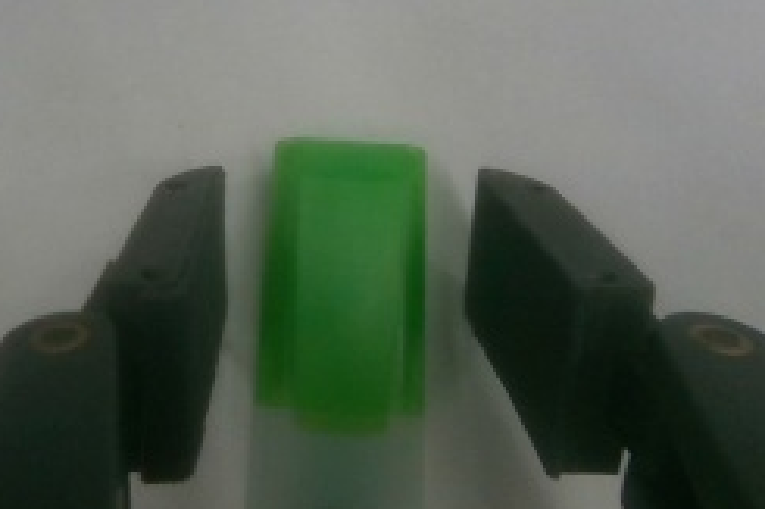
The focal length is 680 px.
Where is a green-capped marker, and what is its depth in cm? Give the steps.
Location: (338, 432)
Opposite edges: (260, 344), (423, 347)
Apparent span = √((423 − 260)² + (347 − 344)²) = 163 px
Real span ≈ 2.4 cm
Depth = focal length × real span ÷ apparent span = 680 × 2.4 ÷ 163 = 10.0 cm
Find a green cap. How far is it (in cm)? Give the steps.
Location: (341, 279)
Opposite edges: (340, 142), (340, 429)
Apparent span = 429 − 142 = 287 px
Real span ≈ 4.3 cm
Depth = focal length × real span ÷ apparent span = 680 × 4.3 ÷ 287 = 10.2 cm
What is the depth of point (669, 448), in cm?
6.0
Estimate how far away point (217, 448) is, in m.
0.109
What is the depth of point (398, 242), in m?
0.102
